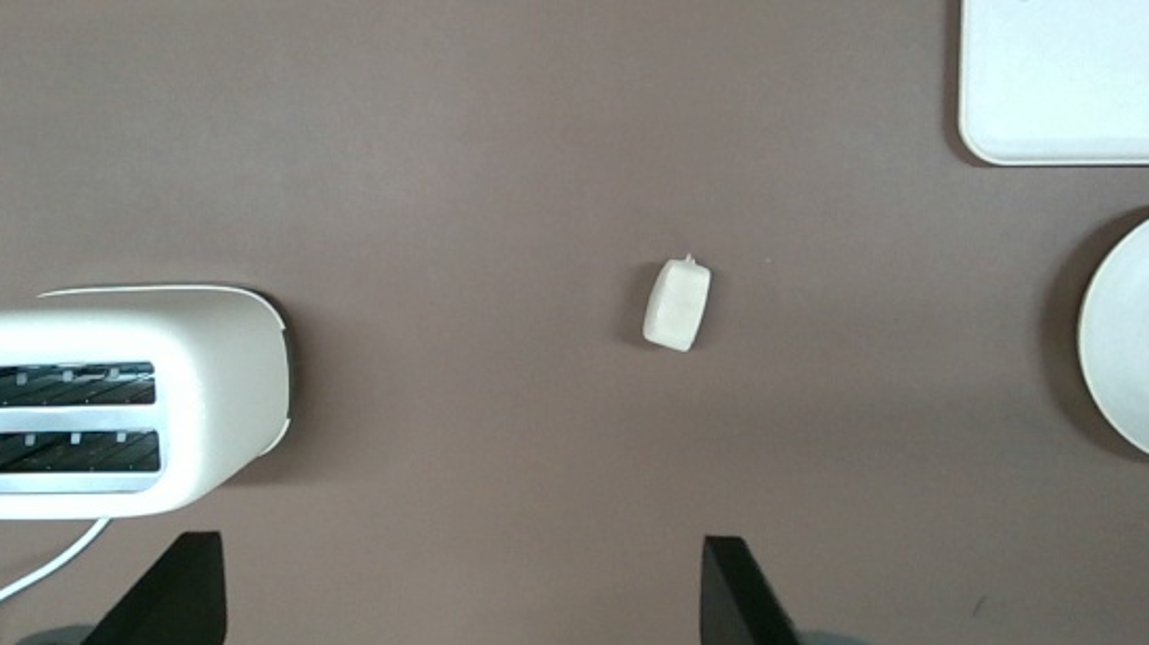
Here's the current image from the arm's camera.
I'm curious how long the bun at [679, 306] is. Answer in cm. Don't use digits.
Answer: Seven centimetres
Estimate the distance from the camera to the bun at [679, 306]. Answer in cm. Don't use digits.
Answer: Fifty-eight centimetres
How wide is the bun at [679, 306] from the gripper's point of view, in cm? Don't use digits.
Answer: Four centimetres
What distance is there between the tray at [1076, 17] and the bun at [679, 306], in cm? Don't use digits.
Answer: Thirty-six centimetres
